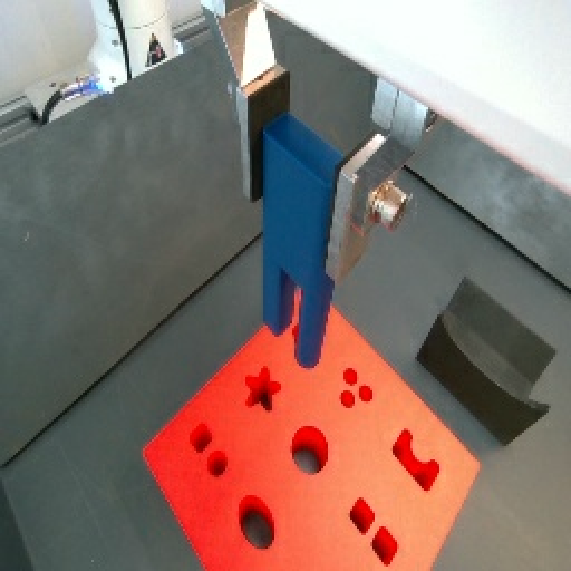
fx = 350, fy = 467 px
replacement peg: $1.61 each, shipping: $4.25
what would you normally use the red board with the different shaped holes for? it's for fitting matching shaped pegs into its holes.
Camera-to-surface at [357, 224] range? 4.8 inches
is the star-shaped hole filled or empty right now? the star-shaped hole is empty.
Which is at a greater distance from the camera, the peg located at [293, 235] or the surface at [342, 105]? the surface at [342, 105]
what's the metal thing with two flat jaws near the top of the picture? that's a robot gripper.
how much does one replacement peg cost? $1.61 each
